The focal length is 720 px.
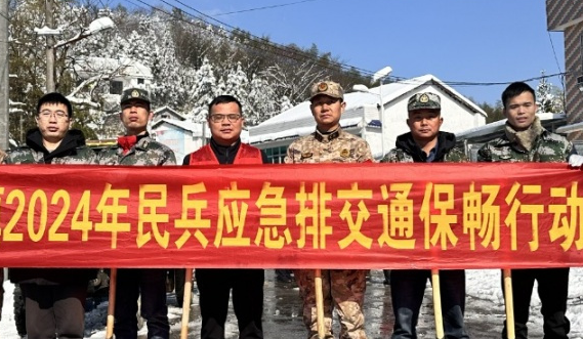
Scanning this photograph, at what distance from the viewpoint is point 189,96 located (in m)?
67.0

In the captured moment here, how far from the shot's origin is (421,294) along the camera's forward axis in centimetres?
458

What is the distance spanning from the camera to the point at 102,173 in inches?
175

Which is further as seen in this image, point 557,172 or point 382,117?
point 382,117

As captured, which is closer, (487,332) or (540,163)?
(540,163)

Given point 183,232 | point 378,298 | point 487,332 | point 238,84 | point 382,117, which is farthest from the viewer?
point 238,84

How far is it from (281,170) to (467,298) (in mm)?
5768

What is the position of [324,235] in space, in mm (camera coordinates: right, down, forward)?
(200, 407, 4454)

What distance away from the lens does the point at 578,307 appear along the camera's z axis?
778 centimetres

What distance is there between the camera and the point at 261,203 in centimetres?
448

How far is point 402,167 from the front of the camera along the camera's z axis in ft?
14.8

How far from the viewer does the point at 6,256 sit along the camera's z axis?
428 cm

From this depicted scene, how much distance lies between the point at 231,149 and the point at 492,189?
168 centimetres

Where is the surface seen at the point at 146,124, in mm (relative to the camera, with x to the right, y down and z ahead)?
(-1050, -325, 5105)

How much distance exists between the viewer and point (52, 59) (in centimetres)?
1770

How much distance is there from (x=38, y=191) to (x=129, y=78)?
44682 millimetres

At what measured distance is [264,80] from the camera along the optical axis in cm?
6606

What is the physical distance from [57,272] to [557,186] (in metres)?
3.11

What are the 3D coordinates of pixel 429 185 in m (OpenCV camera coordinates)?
(0.85, 0.10, 4.49)

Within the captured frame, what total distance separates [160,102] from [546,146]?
62636 millimetres

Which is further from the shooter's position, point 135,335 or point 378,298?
point 378,298

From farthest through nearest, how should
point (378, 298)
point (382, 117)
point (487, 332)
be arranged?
point (382, 117)
point (378, 298)
point (487, 332)

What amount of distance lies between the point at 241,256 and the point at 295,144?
88 centimetres
